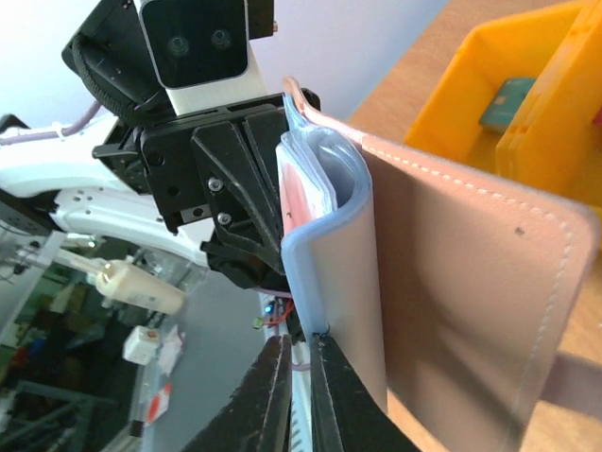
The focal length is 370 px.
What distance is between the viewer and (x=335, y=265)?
0.091 metres

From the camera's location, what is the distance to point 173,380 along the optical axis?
2.340ft

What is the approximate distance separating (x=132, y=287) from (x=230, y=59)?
0.713 m

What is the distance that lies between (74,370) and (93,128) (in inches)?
176.42

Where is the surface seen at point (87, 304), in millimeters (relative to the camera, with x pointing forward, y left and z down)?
(4760, 2762, 1021)

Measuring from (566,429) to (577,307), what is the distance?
3.23 inches

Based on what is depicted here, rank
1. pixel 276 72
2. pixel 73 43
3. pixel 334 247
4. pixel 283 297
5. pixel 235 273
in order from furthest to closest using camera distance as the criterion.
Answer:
pixel 276 72 > pixel 283 297 > pixel 235 273 > pixel 73 43 > pixel 334 247

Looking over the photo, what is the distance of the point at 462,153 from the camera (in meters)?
0.405

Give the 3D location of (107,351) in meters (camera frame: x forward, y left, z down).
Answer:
(4.093, 2.152, 1.391)

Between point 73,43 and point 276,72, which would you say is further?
point 276,72

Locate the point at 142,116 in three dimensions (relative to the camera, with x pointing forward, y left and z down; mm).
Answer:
(235, 101, -70)

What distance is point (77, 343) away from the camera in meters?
4.240

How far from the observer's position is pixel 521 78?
0.379 metres

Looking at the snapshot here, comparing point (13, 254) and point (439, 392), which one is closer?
point (439, 392)

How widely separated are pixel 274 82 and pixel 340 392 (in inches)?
27.02

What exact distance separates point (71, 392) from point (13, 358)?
1.176 m

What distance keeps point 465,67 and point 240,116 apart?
0.300m

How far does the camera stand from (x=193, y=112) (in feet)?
0.645

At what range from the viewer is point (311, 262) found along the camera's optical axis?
8.8cm

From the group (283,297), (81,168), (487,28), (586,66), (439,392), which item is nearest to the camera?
(439,392)

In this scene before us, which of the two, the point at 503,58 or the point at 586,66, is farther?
the point at 503,58

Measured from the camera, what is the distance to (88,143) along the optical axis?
0.326m

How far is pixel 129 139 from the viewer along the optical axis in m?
0.305
